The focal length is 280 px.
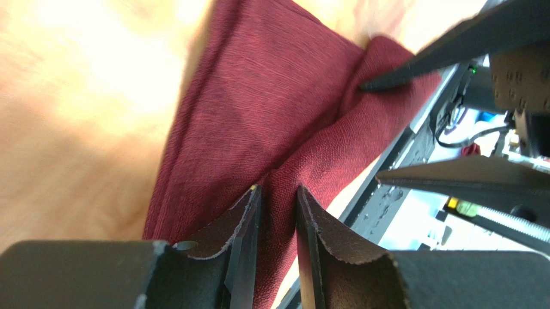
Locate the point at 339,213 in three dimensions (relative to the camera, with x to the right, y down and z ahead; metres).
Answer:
(0.057, 0.054, 0.264)

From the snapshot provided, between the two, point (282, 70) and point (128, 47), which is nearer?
point (128, 47)

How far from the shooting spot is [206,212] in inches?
5.21

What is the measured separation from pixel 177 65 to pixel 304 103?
0.08 m

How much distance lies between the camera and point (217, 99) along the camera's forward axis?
4.61 inches

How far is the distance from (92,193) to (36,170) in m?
0.02

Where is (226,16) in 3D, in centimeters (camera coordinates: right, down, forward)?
(-2.0, -5.4, 10.7)

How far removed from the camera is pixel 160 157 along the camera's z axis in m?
0.11

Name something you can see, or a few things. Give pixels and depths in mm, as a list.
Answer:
- napkin (258, 96): 133 mm
- pale wooden tabletop (77, 103): 82 mm

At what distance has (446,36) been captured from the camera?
0.14 m

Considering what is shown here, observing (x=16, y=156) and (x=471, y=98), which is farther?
(x=471, y=98)

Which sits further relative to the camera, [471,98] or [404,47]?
[471,98]

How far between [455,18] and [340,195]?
0.25m

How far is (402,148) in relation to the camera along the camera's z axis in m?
0.34

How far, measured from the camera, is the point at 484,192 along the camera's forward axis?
14.3 centimetres

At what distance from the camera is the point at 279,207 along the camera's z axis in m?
0.14

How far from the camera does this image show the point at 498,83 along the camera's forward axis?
0.17 metres

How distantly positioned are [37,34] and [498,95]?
0.730 ft
